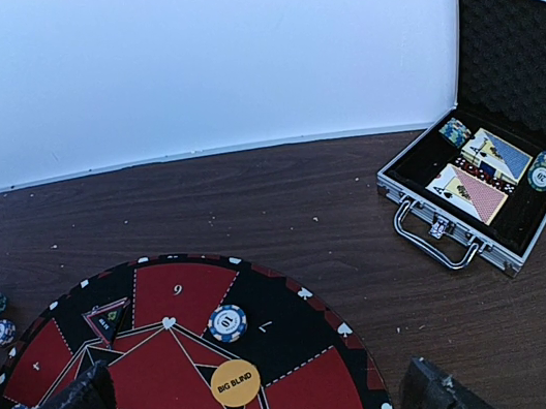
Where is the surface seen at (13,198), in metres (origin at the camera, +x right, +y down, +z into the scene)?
(-0.570, -0.011, 0.627)

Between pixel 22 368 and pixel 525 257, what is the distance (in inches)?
23.90

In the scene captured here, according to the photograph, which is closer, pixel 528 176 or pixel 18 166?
pixel 528 176

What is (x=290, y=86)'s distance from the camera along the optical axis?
50.8 centimetres

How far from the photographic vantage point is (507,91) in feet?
1.316

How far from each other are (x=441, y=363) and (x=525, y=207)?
0.219 m

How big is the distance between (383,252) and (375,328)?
9.3cm

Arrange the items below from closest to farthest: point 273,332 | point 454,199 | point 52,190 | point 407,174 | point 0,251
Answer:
point 273,332, point 454,199, point 407,174, point 0,251, point 52,190

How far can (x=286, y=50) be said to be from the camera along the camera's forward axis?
46.8 centimetres

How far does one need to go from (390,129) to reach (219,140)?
0.282 meters

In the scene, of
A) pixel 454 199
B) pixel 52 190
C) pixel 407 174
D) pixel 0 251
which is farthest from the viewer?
pixel 52 190

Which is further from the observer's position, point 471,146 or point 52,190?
point 52,190

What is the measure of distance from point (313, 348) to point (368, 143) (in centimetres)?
32.4

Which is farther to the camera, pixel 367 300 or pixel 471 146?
pixel 471 146

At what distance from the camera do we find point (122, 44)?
18.27 inches

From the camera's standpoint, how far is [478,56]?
0.400 metres

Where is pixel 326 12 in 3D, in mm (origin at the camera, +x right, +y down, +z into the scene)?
(75, -259, 425)

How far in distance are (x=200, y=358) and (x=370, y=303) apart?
18.3 centimetres

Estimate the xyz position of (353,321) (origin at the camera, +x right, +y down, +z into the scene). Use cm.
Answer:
(8.0, 11.7, 33.1)

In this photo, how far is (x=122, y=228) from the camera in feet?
1.606

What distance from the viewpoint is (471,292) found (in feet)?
1.050

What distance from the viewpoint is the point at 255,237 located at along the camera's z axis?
0.431 metres

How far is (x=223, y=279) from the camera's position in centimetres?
39.3
